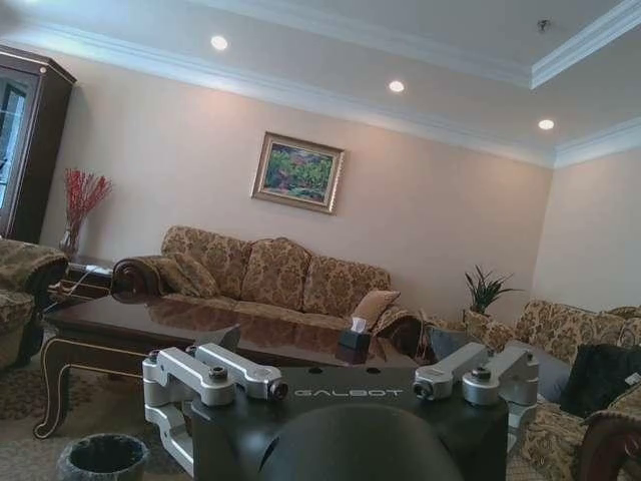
How far does the camera sit from the spot at (374,123), in feet?
12.7
Of the two, the spot at (358,284) and the spot at (576,387), which is closest to the camera?
spot at (576,387)
How far away does the spot at (446,289) sit from the point where this was shot, in feet?
12.8
How far does the camera sit from the spot at (155,171), in feet?
11.9
What's nearer the camera in this picture, the spot at (260,50) or the spot at (182,304)?
spot at (182,304)
